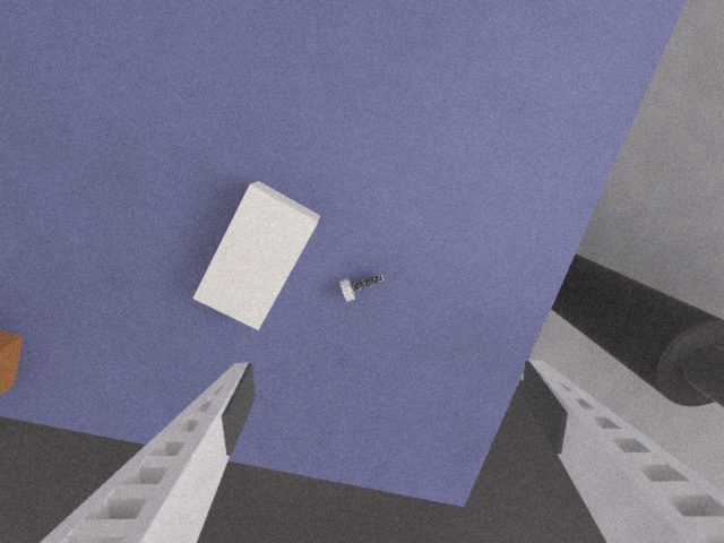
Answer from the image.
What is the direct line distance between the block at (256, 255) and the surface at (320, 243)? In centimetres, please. Around 5.9 centimetres.
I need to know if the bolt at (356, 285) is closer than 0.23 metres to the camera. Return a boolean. False
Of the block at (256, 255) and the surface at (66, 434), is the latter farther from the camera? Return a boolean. True
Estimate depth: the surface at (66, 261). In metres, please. The depth is 0.346 metres.
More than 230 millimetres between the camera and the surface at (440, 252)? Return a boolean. True
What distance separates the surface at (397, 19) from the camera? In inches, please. Roughly 12.0 inches.
